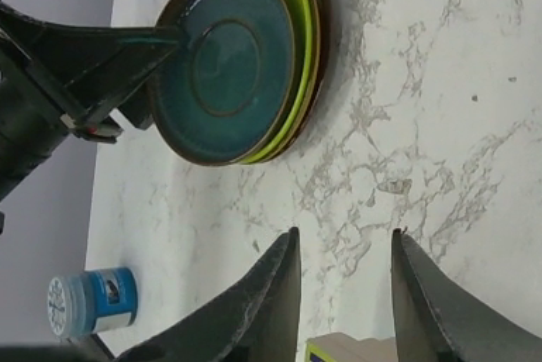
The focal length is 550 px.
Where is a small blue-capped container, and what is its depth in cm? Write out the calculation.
Location: (90, 302)
Endpoints: (48, 312), (136, 294)
Span in pixels = √((136 - 48)² + (312 - 294)²) = 90 px
Real span ≈ 8.6 cm
Depth = focal length × real span / span in pixels = 550 × 8.6 / 90 = 52.6 cm
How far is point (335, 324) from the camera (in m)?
0.35
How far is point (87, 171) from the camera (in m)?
0.71
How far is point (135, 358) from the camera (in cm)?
7.0
